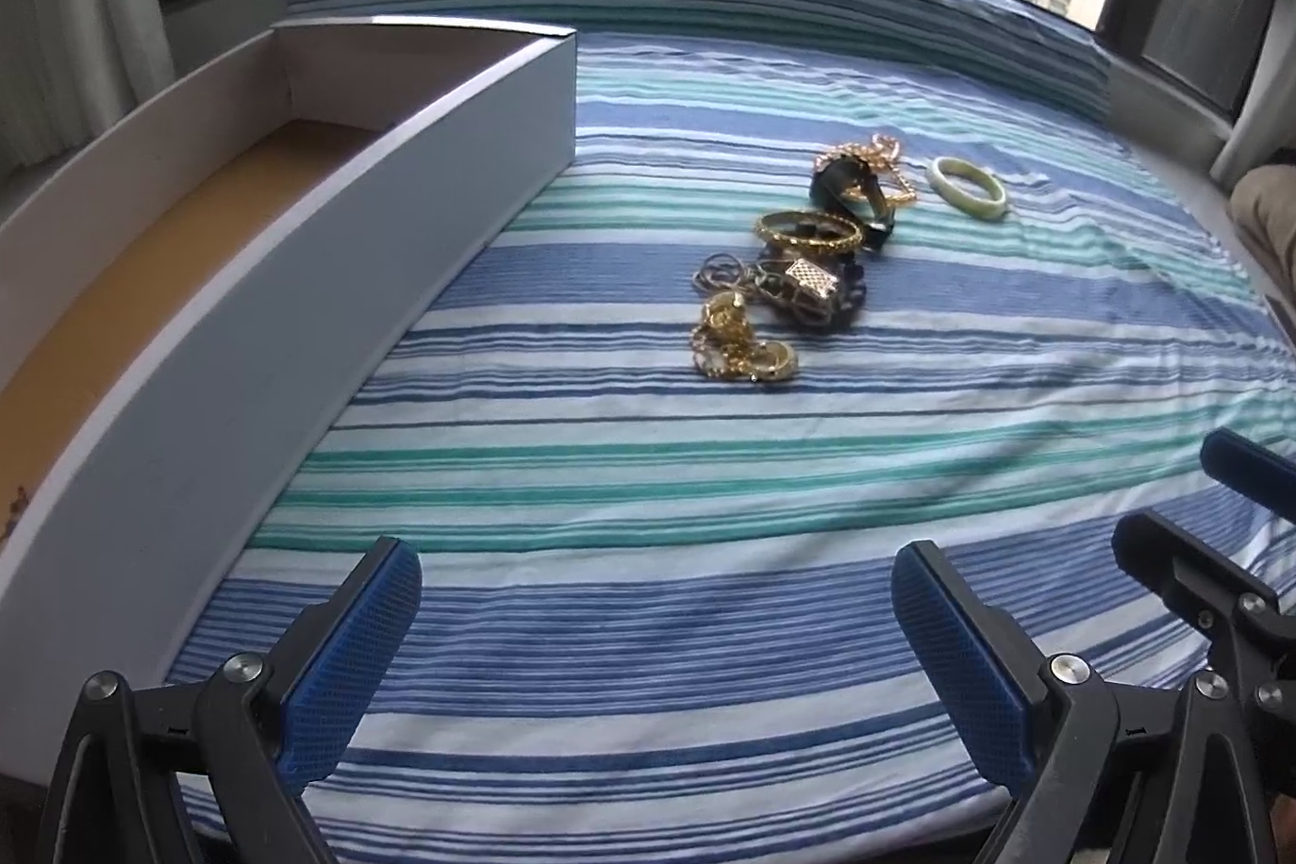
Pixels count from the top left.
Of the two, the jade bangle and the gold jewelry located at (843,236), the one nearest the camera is the gold jewelry.
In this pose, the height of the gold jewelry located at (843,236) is 0.024 metres.
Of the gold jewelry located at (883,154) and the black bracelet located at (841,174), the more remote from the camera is the gold jewelry.
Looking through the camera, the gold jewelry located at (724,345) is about 0.293 metres away.
